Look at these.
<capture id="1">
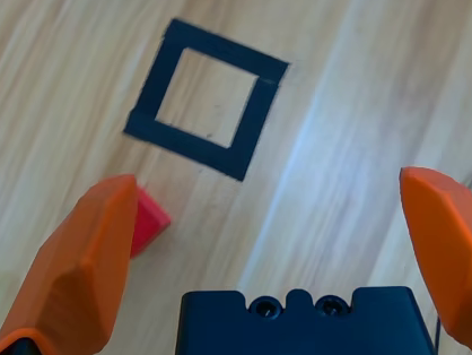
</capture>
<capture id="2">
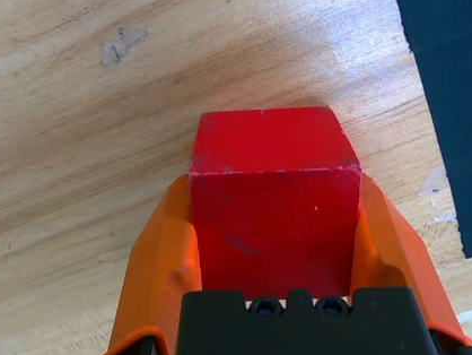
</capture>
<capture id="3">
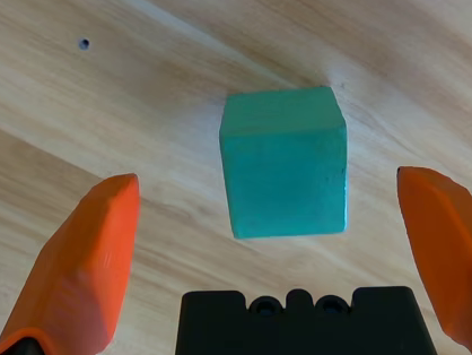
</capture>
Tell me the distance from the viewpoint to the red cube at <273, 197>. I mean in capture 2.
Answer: ~10.6 centimetres
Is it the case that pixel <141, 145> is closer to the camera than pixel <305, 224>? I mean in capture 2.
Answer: nope
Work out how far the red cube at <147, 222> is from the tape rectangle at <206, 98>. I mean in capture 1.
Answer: ~11.0 centimetres
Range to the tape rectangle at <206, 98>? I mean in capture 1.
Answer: ~35.3 centimetres
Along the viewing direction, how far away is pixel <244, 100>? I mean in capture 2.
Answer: ~13.6 centimetres
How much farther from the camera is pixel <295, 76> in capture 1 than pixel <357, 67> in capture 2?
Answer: 22.1 centimetres
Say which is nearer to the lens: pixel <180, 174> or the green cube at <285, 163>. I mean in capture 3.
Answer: the green cube at <285, 163>
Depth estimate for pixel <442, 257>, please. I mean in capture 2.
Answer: ~16.3 centimetres
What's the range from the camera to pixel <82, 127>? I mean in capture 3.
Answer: ~18.5 centimetres
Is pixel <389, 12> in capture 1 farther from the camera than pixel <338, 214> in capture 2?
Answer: yep
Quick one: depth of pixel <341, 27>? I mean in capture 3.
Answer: ~16.0 centimetres
